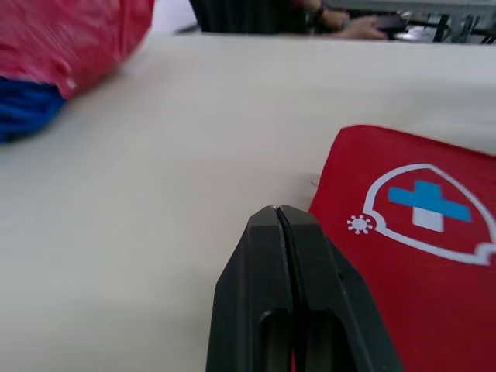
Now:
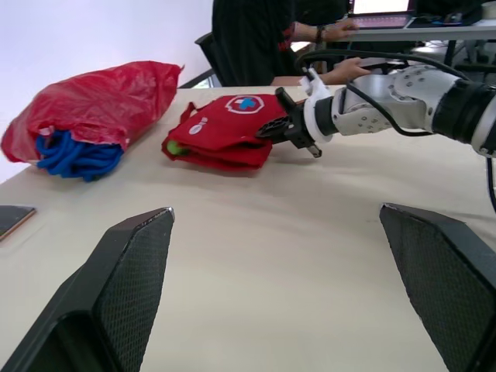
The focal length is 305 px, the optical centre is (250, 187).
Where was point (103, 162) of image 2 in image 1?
[27, 113]
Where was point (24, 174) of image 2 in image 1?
out of view
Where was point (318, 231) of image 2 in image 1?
hidden
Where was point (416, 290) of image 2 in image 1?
on the gripper
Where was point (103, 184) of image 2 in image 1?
[25, 149]
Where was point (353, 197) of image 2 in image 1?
hidden
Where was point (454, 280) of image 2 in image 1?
on the gripper
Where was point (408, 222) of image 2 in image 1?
on the gripper
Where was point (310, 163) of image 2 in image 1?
hidden
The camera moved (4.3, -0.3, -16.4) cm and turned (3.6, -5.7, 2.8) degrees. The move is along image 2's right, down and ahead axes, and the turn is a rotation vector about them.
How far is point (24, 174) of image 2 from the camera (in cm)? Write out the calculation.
Same point in image 1: out of view, so can't triangulate
Estimated depth ≈ 52.5 cm
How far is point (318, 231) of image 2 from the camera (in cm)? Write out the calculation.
Same point in image 1: hidden, so can't triangulate
Estimated depth ≈ 32.6 cm
